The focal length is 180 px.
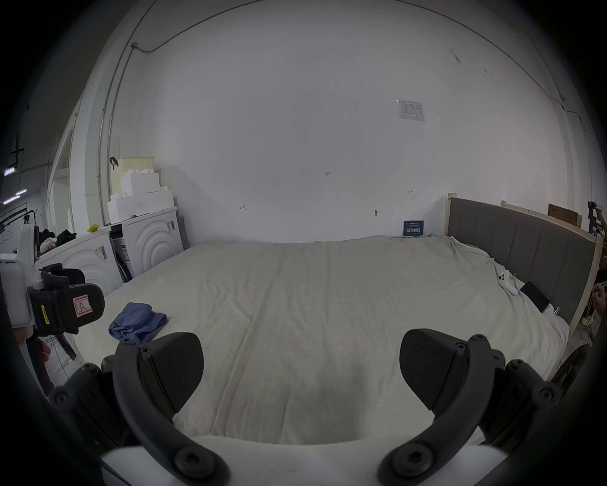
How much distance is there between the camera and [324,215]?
4.156 ft

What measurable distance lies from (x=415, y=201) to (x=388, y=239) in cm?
38.5

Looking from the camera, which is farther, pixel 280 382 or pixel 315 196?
pixel 315 196

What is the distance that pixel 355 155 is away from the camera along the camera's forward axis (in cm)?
111.8

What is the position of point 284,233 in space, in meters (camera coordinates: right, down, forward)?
(-0.145, -0.078, 1.337)

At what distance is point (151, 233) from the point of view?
0.986 meters

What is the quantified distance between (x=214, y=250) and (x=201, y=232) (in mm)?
420

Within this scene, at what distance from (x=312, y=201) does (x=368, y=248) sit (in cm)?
51.8

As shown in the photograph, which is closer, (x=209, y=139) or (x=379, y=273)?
(x=379, y=273)

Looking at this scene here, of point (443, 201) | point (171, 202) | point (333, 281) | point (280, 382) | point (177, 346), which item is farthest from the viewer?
point (171, 202)

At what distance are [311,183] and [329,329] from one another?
39.43 inches

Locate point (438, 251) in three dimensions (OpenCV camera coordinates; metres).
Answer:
(0.756, 0.043, 0.831)

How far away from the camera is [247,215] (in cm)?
133.0

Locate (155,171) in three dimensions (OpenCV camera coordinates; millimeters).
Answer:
(-1459, -710, 1284)

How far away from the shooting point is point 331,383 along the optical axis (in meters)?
0.296

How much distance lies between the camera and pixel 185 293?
62.9 cm

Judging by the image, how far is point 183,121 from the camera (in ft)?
3.701

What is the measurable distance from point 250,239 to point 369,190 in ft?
3.186

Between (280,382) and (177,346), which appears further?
(280,382)

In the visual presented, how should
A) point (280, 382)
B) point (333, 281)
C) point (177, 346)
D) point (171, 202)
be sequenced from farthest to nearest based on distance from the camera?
point (171, 202)
point (333, 281)
point (280, 382)
point (177, 346)

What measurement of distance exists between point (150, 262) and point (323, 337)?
1.262 metres

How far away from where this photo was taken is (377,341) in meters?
0.391

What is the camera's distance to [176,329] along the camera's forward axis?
1.418 ft
